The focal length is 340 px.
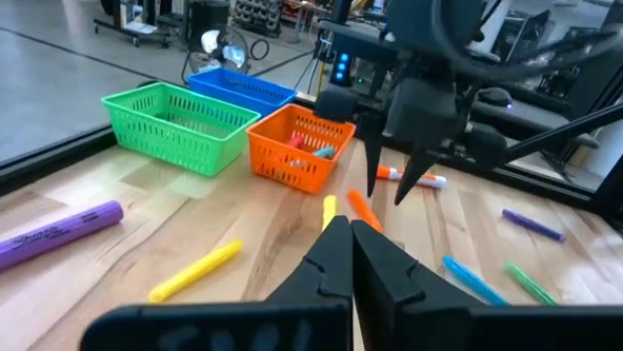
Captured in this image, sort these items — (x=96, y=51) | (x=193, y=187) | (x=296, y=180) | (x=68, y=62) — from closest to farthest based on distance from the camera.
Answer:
1. (x=193, y=187)
2. (x=296, y=180)
3. (x=68, y=62)
4. (x=96, y=51)

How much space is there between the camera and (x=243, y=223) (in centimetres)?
34.3

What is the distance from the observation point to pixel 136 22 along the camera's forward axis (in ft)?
11.870

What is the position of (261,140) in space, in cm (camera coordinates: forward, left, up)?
(39.6, 5.7, 4.0)

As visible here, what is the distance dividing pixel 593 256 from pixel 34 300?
0.607 meters

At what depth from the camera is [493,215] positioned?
484 mm

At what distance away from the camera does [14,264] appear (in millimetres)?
243

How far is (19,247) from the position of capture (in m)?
0.243

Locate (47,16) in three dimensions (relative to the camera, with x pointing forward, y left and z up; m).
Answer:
(3.695, 2.816, 1.700)

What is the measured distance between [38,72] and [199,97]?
279.4 centimetres

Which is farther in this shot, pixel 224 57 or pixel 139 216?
pixel 224 57

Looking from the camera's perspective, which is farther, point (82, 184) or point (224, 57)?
point (224, 57)

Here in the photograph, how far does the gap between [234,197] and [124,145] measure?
153mm

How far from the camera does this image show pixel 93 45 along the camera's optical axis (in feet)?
10.804

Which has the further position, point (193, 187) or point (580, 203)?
point (580, 203)

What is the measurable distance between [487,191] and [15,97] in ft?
8.677

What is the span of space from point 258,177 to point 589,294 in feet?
1.330

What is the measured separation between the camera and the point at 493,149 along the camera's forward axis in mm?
307

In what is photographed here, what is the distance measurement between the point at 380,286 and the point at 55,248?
28.9 centimetres

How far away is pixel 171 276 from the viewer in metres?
0.267

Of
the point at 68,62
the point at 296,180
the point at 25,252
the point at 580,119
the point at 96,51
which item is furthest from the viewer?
the point at 96,51

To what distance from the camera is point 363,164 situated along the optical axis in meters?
0.532

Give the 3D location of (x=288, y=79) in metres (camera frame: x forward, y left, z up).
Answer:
(3.477, 0.228, 0.976)
